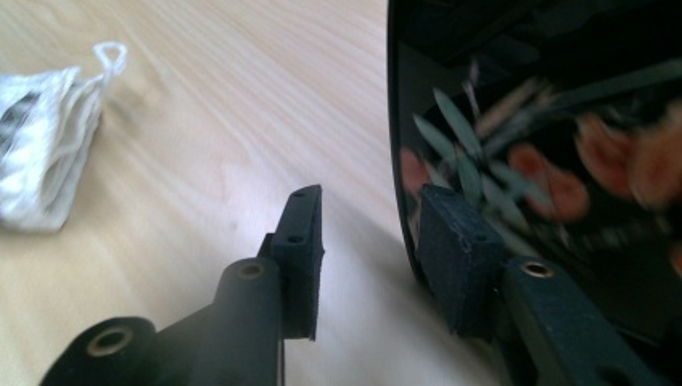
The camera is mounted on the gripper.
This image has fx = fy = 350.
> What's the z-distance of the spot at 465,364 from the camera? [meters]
0.127 m
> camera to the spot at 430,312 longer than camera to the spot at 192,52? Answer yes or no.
no
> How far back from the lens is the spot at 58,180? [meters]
0.147 m
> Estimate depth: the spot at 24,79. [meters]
0.155 m
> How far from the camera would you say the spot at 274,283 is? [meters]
0.067 m
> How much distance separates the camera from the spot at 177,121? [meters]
0.182 m
